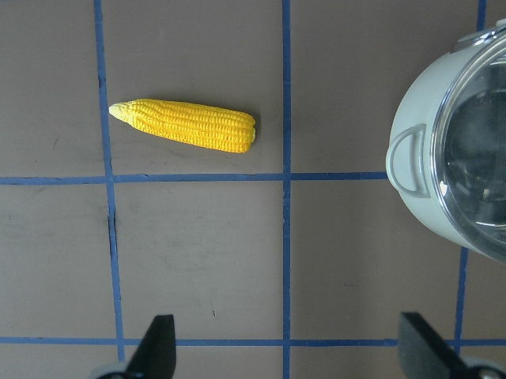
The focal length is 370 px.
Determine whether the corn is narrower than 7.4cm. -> yes
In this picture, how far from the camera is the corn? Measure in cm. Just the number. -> 43.5
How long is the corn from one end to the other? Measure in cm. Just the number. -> 18.6
